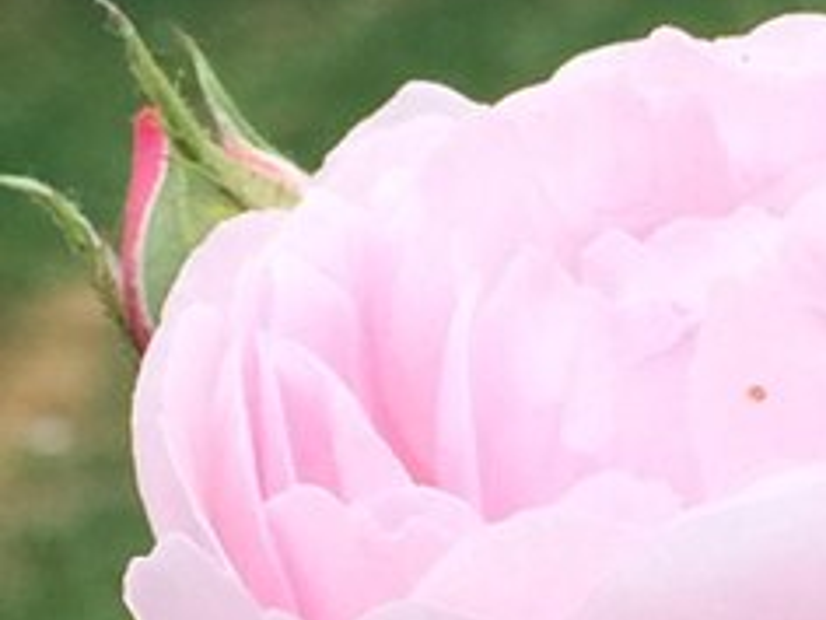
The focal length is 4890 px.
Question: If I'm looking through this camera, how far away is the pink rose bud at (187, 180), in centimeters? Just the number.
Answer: 27.4

